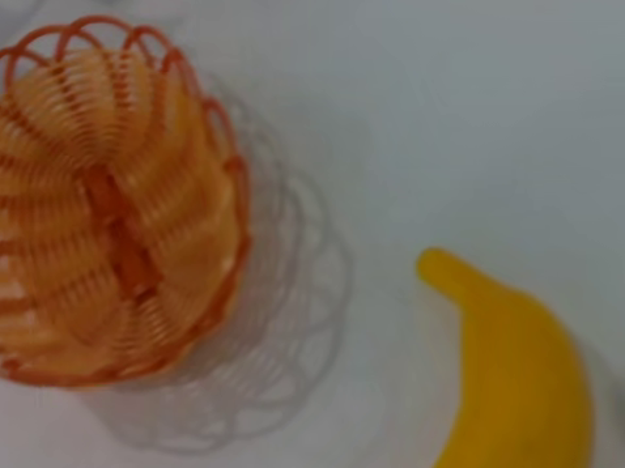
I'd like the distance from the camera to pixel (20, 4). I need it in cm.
44.9 cm
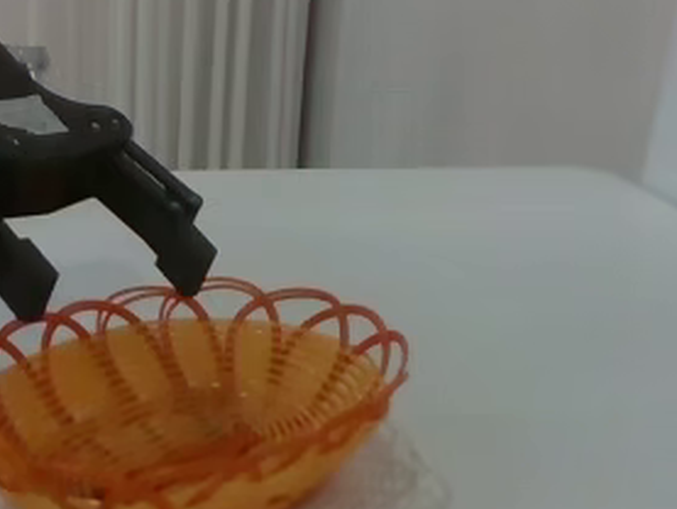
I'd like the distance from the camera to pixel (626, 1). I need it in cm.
98.5 cm
